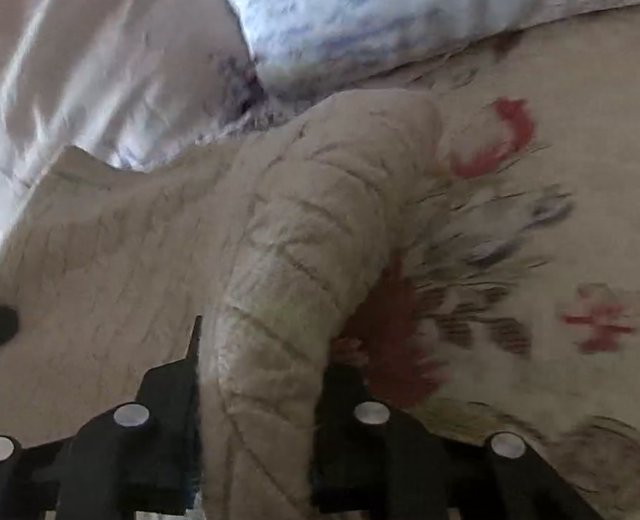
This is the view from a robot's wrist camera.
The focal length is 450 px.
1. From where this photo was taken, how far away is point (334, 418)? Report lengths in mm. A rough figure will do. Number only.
85
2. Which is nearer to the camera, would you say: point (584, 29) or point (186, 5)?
point (584, 29)
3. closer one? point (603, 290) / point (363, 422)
point (363, 422)
